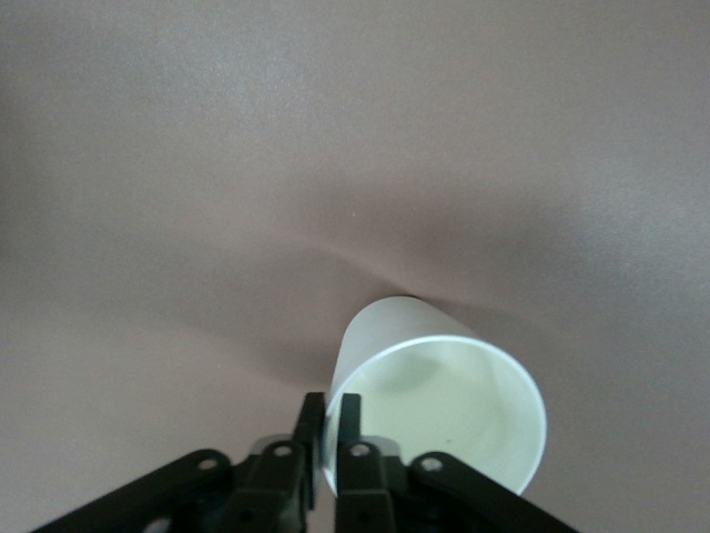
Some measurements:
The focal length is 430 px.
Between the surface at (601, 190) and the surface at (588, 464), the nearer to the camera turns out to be the surface at (601, 190).
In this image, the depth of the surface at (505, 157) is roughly 0.200 meters.
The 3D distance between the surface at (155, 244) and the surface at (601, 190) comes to 0.220 meters.
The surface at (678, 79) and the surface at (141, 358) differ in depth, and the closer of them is the surface at (678, 79).
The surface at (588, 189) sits 0.203 meters from the camera.
